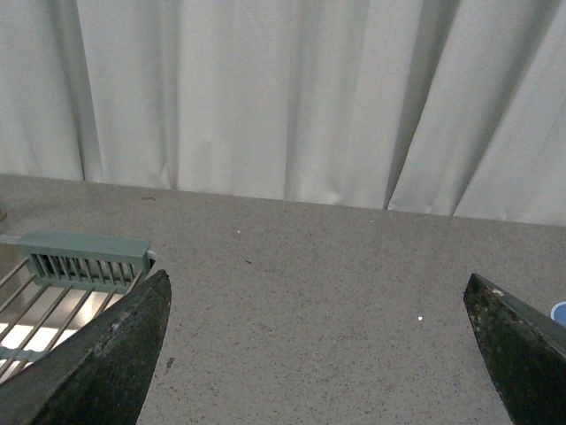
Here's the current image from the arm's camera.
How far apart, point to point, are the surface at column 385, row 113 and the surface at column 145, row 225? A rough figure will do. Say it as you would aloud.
forty-three centimetres
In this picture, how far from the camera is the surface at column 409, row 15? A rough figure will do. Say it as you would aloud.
forty-eight centimetres
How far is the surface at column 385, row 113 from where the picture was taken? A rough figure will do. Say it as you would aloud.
fifty-six centimetres
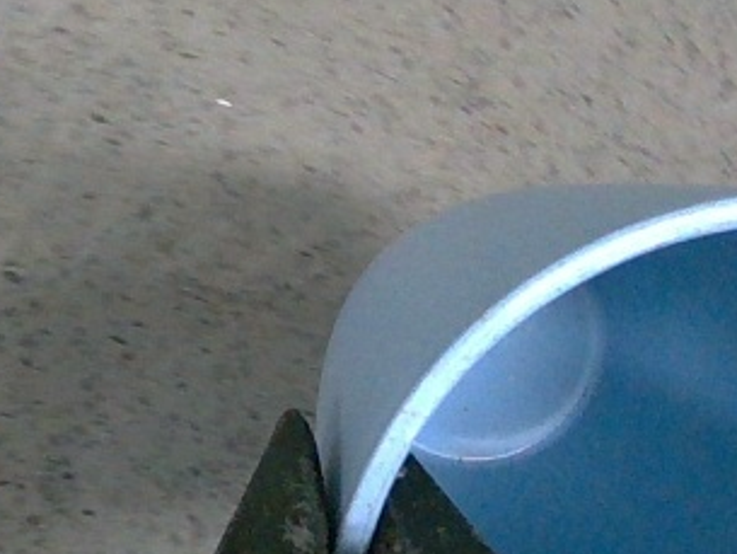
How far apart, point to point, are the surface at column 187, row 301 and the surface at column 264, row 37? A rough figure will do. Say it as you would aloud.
seven centimetres
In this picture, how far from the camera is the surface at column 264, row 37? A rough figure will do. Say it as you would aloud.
twenty-five centimetres
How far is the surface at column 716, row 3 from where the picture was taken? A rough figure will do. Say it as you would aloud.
thirty-one centimetres
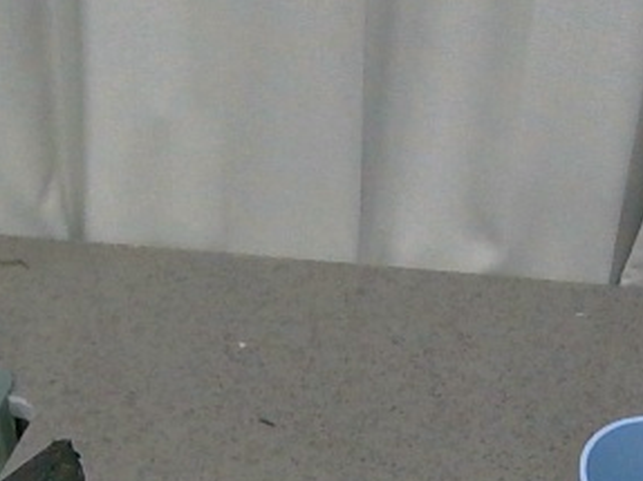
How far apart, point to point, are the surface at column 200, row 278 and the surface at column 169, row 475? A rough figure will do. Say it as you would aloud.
nineteen centimetres
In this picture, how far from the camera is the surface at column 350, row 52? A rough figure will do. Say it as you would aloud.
fifty-eight centimetres
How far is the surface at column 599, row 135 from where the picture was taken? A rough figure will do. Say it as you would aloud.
fifty-nine centimetres
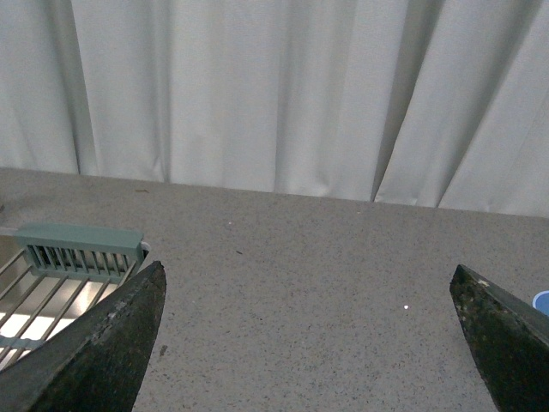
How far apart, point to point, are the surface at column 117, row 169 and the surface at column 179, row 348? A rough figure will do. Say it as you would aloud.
forty-one centimetres
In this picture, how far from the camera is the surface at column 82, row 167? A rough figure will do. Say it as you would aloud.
sixty-eight centimetres
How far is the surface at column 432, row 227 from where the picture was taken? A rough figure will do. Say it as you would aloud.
sixty-one centimetres
